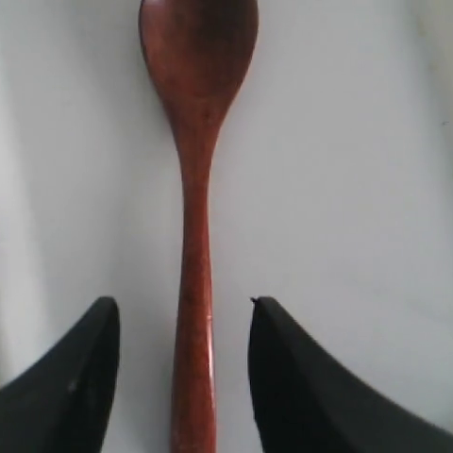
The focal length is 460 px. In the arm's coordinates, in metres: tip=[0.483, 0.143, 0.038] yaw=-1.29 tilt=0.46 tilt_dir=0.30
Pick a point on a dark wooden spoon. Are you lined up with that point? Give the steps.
Dark wooden spoon: pixel (196, 41)
Where the gripper would land: (186, 314)
Error right in the picture ≈ 0.002 m
Error up in the picture ≈ 0.091 m
Picture right, in the arm's axes = (cos(yaw), sin(yaw)) = (cos(-1.29), sin(-1.29)) = (0.277, -0.961)
Picture up, in the arm's axes = (-sin(yaw), cos(yaw)) = (0.961, 0.277)
Move = error right · picture right + error up · picture up = 0.002 · (0.277, -0.961) + 0.091 · (0.961, 0.277) = (0.088, 0.023) m
Goal = tip + move = (0.483, 0.143) + (0.088, 0.023) = (0.571, 0.166) m
Length of the move = √(0.088² + 0.023²) = 0.091 m
Lined up (within 0.02 m)? 0.091 ≥ 0.02, so no
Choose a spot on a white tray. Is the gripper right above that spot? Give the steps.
White tray: pixel (356, 131)
Where the gripper would land: (186, 314)
Error right in the picture ≈ 0.062 m
Error up in the picture ≈ 0.066 m
Picture right, in the arm's axes = (cos(yaw), sin(yaw)) = (cos(-1.29), sin(-1.29)) = (0.277, -0.961)
Picture up, in the arm's axes = (-sin(yaw), cos(yaw)) = (0.961, 0.277)
Move = error right · picture right + error up · picture up = 0.062 · (0.277, -0.961) + 0.066 · (0.961, 0.277) = (0.081, -0.041) m
Goal = tip + move = (0.483, 0.143) + (0.081, -0.041) = (0.564, 0.102) m
Length of the move = √(0.081² + (-0.041)²) = 0.091 m
Lined up (within 0.02 m)? 0.091 ≥ 0.02, so no
